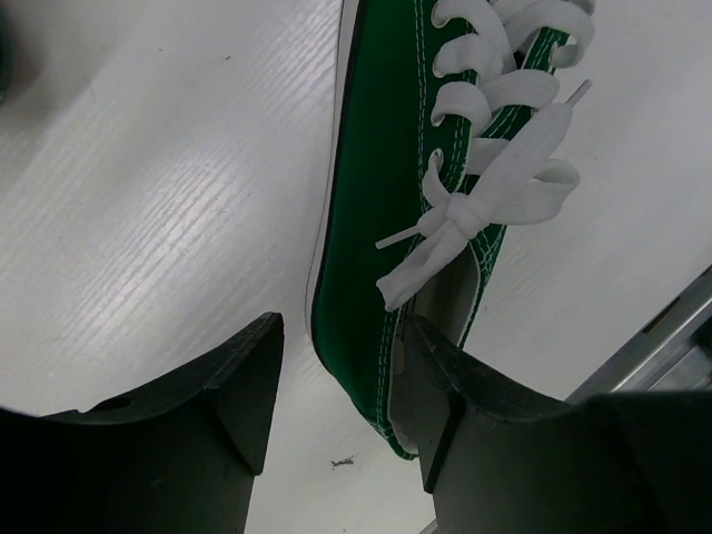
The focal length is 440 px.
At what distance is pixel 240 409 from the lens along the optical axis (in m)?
0.097

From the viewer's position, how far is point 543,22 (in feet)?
0.424

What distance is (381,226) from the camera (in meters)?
0.157

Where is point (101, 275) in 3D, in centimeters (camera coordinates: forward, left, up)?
(19.9, 11.9, -0.1)

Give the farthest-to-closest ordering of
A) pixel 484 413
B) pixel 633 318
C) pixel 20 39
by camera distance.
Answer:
pixel 633 318, pixel 20 39, pixel 484 413

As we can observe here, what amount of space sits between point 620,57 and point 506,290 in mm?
123

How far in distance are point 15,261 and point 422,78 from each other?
0.191m

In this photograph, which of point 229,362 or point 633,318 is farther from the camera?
point 633,318

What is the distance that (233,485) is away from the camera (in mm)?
91

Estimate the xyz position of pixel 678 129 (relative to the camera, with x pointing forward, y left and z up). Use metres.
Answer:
(0.216, -0.160, 0.072)

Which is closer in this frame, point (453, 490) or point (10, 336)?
point (453, 490)

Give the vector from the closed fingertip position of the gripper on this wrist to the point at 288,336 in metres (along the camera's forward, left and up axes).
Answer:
(0.068, 0.029, -0.015)

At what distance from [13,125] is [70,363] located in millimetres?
109

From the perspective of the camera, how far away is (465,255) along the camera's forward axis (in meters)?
0.149

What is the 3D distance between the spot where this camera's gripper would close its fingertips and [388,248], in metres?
0.030

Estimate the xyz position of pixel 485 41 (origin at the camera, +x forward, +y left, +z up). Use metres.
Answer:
(0.131, -0.038, 0.070)

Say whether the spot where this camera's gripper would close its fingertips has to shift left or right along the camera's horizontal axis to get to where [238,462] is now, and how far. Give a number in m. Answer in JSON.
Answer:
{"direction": "left", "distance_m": 0.021}

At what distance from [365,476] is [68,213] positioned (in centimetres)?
20.2

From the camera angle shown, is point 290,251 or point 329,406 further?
point 329,406

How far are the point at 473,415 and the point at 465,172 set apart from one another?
3.49 inches

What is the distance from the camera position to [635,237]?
9.01 inches

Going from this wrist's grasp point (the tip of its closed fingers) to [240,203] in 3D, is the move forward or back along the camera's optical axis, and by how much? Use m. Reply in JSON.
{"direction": "forward", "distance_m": 0.049}

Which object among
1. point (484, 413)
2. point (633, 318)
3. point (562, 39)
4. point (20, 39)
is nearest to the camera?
point (484, 413)

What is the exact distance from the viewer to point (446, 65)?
0.137m

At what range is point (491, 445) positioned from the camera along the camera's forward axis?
53mm

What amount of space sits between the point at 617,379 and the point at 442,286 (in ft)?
0.529

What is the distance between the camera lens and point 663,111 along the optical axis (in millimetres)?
212
